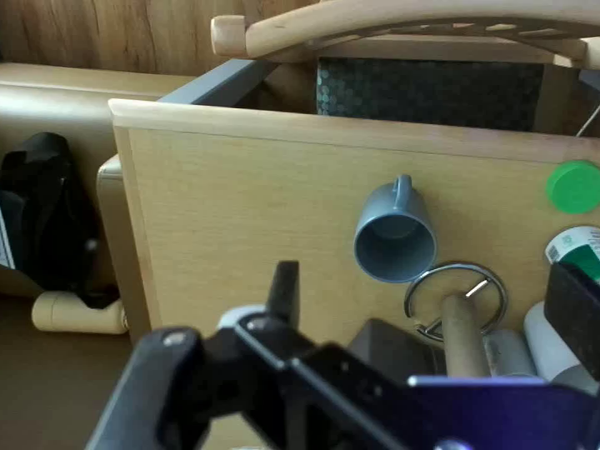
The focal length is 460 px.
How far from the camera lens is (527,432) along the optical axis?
0.080 m

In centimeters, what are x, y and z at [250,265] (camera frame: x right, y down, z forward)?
(-6.5, 5.5, 62.3)

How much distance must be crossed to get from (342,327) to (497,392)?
569mm

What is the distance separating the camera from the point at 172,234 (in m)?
0.619

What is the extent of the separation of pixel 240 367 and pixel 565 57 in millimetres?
757

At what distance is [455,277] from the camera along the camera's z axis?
58.2 centimetres

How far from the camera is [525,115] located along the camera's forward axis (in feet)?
2.486

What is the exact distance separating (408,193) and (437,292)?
0.605 feet

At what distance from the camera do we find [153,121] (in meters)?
0.549

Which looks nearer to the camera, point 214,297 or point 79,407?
point 214,297

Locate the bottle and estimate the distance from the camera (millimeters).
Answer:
(592, 247), 474 millimeters

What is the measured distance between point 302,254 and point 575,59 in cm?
48.8

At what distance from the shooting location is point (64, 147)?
92.6 cm

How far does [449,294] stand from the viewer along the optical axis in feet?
1.953

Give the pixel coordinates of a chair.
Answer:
[464, 19]

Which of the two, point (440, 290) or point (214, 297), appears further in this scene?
point (214, 297)

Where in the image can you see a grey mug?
(395, 237)

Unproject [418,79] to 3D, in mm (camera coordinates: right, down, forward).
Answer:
(202, -248, 766)

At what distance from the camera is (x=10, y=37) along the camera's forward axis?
1.318 metres

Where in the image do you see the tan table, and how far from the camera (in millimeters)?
(244,207), 581 millimeters

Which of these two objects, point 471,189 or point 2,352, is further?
point 2,352

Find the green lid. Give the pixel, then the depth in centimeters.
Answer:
(577, 187), 48.5 centimeters
